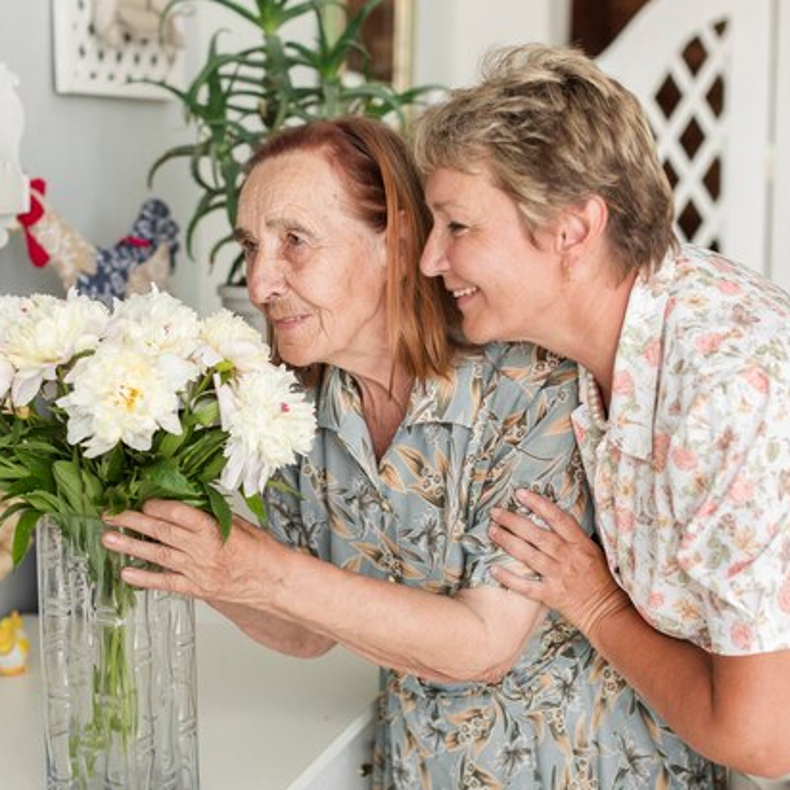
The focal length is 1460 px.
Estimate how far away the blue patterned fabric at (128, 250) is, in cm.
221.5
